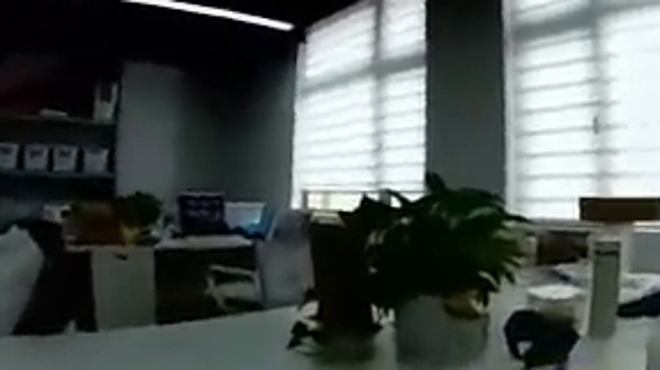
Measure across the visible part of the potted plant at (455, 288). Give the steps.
Actual span ≈ 33.5 cm
Edges: (425, 193), (476, 353)
Span in pixels = √((476 − 425)² + (353 − 193)²) = 168 px
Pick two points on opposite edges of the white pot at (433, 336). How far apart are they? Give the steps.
Actual span ≈ 17.8 cm
Edges: (396, 330), (486, 330)
Span in pixels = 486 − 396 = 90 px
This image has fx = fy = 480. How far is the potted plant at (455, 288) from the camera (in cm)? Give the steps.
Depth = focal length × actual span ÷ span in pixels = 480 × 33.5 ÷ 168 = 95.7 cm
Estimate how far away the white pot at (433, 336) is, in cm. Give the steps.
Depth = focal length × actual span ÷ span in pixels = 480 × 17.8 ÷ 90 = 94.9 cm
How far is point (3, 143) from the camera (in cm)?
356.6
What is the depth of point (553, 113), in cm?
251.3
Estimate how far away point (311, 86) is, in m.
4.273
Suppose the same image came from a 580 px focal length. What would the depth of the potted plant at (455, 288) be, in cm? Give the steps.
Depth = focal length × actual span ÷ span in pixels = 580 × 33.5 ÷ 168 = 115.7 cm
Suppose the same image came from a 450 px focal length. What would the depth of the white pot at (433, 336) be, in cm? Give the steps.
Depth = focal length × actual span ÷ span in pixels = 450 × 17.8 ÷ 90 = 89.0 cm
